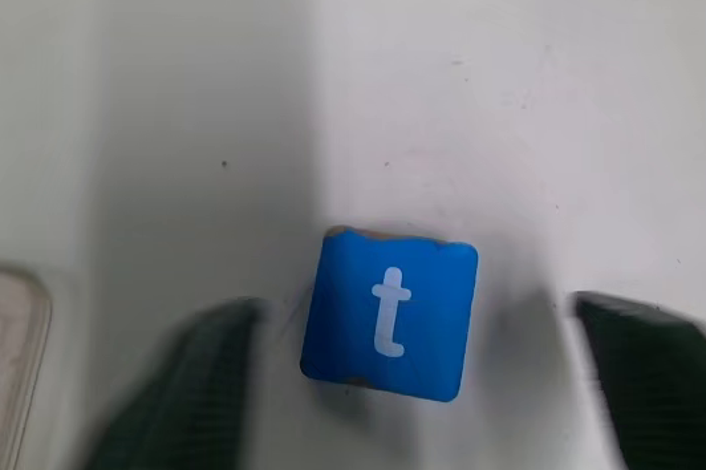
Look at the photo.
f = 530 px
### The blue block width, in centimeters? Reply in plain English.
Something like 3.1 cm.

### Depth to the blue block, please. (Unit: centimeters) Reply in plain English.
It's about 10.1 cm away.

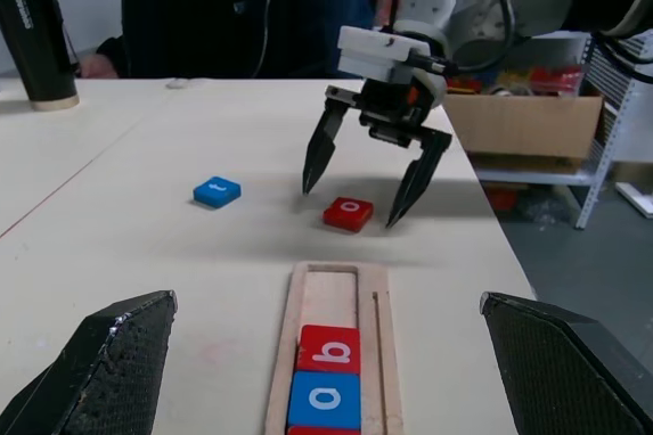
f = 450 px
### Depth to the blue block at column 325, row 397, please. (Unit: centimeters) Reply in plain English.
It's about 20.4 cm away.

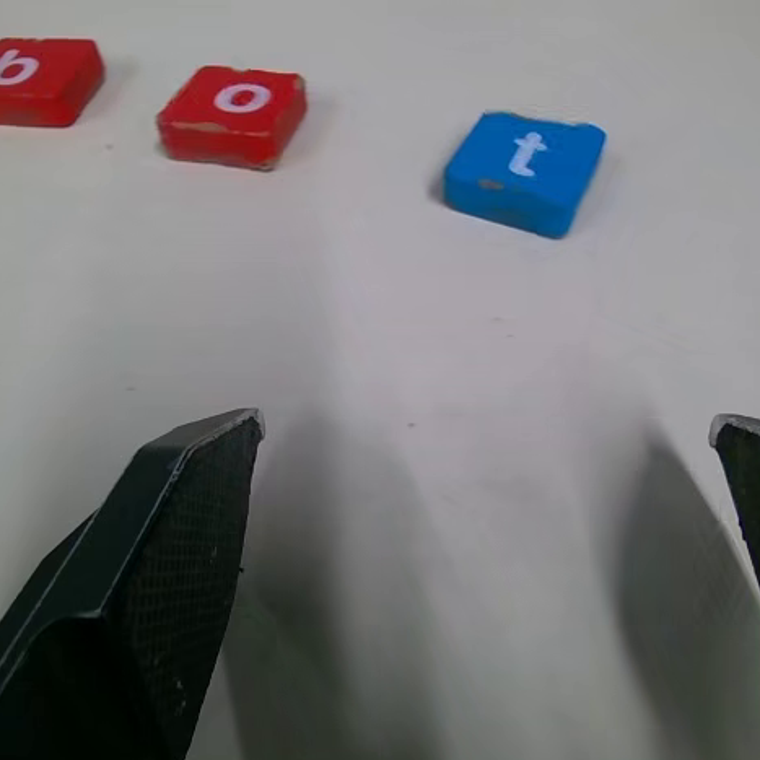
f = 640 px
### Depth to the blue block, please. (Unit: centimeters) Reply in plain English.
It's about 14.0 cm away.

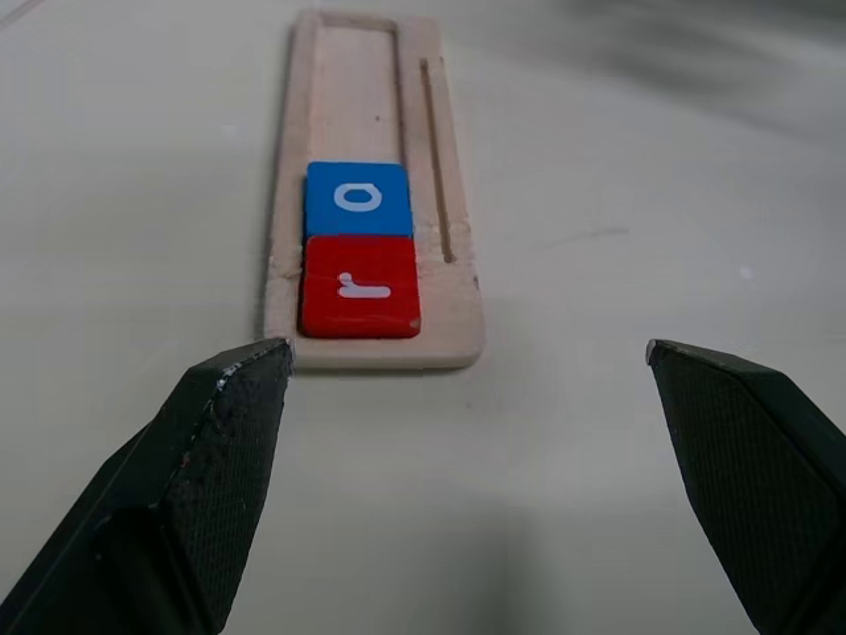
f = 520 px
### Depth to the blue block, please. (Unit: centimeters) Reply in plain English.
It's about 16.3 cm away.

